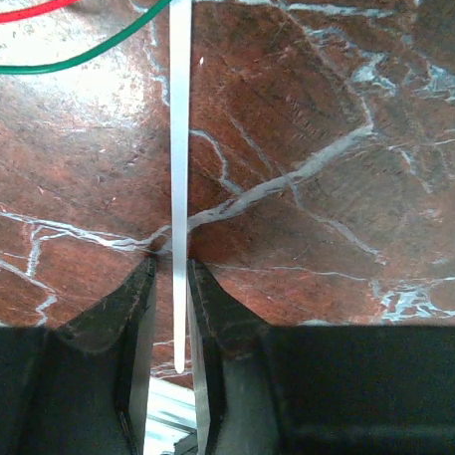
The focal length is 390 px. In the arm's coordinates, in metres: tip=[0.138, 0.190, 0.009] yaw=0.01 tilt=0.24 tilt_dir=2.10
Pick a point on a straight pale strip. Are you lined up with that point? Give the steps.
Straight pale strip: pixel (181, 6)
Spot straight below the gripper: (159, 261)
Error right in the picture ≈ 0.009 m
Error up in the picture ≈ 0.088 m
Picture right, in the arm's axes = (cos(yaw), sin(yaw)) = (cos(0.01), sin(0.01)) = (1.000, 0.010)
Picture up, in the arm's axes = (-sin(yaw), cos(yaw)) = (-0.010, 1.000)
Move = error right × picture right + error up × picture up = 0.009 × (1.000, 0.010) + 0.088 × (-0.010, 1.000) = (0.008, 0.088) m
Goal = tip + move = (0.138, 0.190) + (0.008, 0.088) = (0.146, 0.278) m
Length of the move = √(0.008² + 0.088²) = 0.088 m
Lined up (within 0.02 m)? 0.088 ≥ 0.02, so no
